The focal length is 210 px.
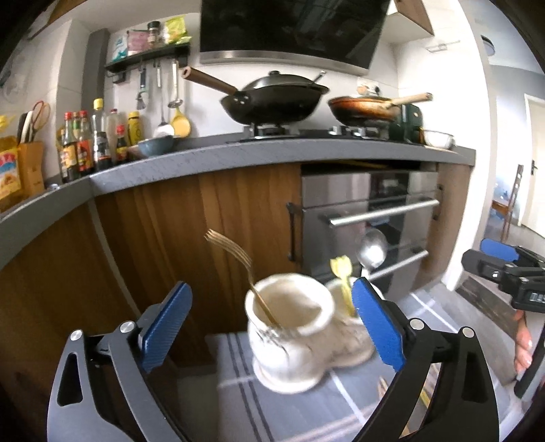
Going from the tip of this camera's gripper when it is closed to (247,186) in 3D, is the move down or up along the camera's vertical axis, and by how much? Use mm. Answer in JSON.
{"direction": "up", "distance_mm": 113}

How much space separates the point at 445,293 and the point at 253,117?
4.507ft

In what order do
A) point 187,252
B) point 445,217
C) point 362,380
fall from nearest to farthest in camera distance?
point 362,380, point 187,252, point 445,217

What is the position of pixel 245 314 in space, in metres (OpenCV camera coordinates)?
(-0.078, 0.255, 0.555)

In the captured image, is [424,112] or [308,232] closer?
[308,232]

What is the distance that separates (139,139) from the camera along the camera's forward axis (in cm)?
70.9

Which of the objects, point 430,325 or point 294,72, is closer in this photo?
point 430,325

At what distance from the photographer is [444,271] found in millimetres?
940

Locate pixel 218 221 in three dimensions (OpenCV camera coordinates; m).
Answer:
(-0.115, -0.006, 0.435)

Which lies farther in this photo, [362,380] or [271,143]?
[271,143]

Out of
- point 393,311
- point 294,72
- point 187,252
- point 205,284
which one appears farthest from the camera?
point 294,72

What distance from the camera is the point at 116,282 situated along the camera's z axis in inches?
15.21

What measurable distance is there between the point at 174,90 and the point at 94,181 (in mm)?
631

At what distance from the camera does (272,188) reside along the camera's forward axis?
0.442 metres

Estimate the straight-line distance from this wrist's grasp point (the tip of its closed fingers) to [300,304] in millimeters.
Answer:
120

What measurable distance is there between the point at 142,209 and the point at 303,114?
0.556m

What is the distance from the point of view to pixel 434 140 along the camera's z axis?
759 millimetres

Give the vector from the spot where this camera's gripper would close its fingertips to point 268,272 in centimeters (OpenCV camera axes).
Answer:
(-1.1, 8.4, 39.0)

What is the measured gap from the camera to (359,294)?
0.102 metres

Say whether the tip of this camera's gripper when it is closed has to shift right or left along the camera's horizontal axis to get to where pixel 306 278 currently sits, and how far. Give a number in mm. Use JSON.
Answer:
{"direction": "right", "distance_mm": 38}

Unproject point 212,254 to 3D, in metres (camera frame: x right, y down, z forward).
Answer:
(-0.135, 0.068, 0.458)

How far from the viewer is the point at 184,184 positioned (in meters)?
0.383

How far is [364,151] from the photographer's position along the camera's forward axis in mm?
442

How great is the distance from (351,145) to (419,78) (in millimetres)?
1109

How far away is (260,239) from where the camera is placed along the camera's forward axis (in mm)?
480

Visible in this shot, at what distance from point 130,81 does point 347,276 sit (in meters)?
1.092

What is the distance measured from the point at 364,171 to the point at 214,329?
0.611 meters
